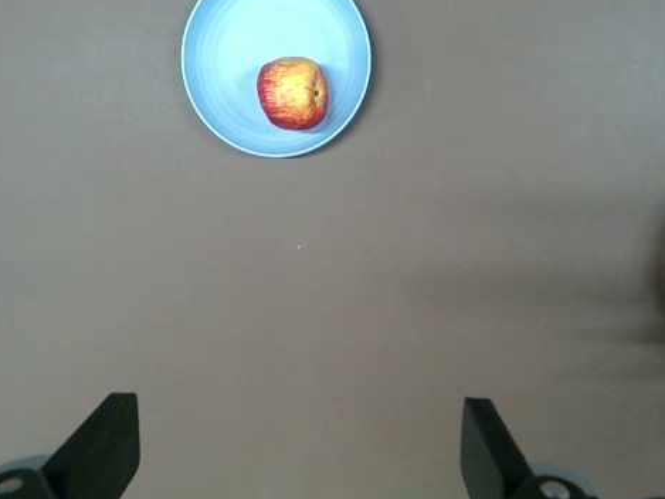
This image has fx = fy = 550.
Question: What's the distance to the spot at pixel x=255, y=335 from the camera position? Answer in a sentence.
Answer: The camera is 65.6cm from the spot at pixel x=255, y=335.

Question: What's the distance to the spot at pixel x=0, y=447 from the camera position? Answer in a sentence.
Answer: The camera is 71.7cm from the spot at pixel x=0, y=447.

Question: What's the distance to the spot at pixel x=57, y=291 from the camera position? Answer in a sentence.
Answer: The camera is 66.3cm from the spot at pixel x=57, y=291.

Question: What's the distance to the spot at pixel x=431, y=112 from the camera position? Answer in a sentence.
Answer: The camera is 58.4cm from the spot at pixel x=431, y=112.

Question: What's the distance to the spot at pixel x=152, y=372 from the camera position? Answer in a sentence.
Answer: The camera is 67.7cm from the spot at pixel x=152, y=372.

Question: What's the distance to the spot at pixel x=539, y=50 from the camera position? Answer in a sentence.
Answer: The camera is 56.1cm from the spot at pixel x=539, y=50.

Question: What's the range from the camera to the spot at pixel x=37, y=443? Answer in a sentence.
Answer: It's roughly 71.2cm from the lens.

